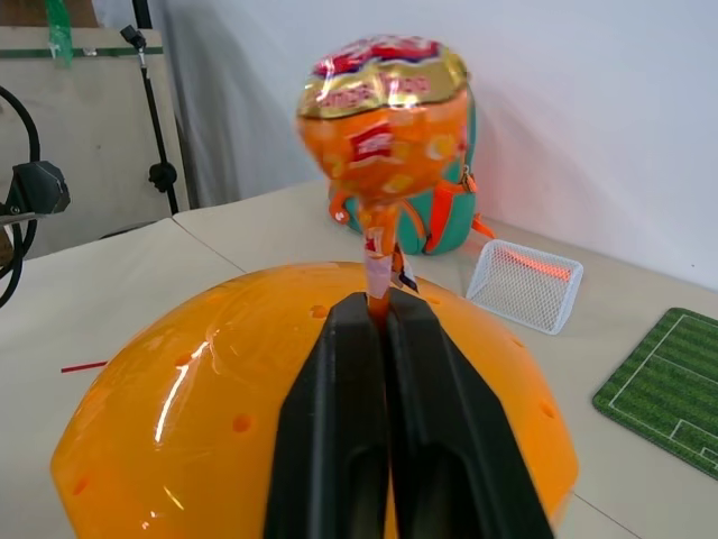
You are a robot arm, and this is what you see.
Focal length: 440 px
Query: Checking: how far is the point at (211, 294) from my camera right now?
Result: about 155 millimeters
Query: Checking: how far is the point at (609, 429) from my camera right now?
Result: about 353 millimeters
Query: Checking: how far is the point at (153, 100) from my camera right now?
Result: about 1011 millimeters
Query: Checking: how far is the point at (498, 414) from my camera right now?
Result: about 63 millimeters
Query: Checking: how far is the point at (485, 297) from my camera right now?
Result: about 524 millimeters
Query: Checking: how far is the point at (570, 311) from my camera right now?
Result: about 480 millimeters
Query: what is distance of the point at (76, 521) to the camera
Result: about 104 millimeters
